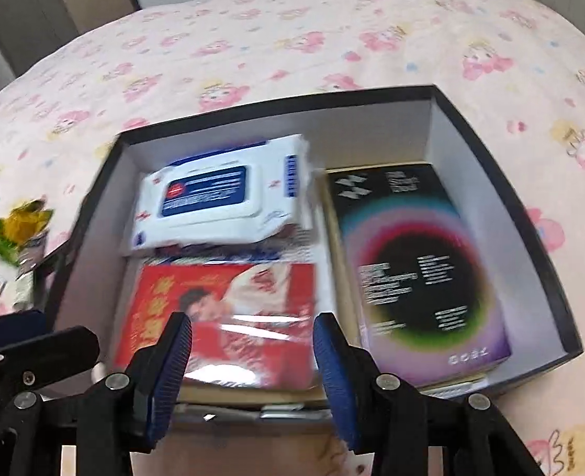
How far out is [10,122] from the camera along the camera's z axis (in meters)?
0.571

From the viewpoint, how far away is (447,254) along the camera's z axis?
0.730ft

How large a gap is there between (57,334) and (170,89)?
1.633 ft

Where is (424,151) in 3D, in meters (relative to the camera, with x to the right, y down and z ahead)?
(0.136, -0.087, 0.302)

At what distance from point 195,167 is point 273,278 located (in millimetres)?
128

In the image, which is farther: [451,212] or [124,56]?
[124,56]

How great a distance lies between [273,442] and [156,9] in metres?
1.244

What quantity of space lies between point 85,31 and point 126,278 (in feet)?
7.181

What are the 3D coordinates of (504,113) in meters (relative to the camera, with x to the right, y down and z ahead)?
(0.252, -0.140, 0.297)

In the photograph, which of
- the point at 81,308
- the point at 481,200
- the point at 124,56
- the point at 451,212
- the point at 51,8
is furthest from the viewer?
the point at 51,8

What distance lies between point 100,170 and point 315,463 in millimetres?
282

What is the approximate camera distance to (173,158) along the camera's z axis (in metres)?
0.287

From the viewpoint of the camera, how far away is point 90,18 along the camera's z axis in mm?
1395

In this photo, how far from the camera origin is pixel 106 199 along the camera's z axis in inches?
9.24

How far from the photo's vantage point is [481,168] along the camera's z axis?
0.202m

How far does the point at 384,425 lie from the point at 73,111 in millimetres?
702

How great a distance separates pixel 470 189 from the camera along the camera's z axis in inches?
8.88

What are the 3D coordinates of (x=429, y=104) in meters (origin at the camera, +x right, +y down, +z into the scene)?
(0.129, -0.119, 0.260)

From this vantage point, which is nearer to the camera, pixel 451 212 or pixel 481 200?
pixel 481 200

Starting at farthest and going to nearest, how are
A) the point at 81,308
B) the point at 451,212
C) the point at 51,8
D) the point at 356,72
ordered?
the point at 51,8, the point at 356,72, the point at 451,212, the point at 81,308

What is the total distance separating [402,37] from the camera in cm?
44.0

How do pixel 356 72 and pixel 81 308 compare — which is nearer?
pixel 81 308

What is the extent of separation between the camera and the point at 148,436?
62 millimetres
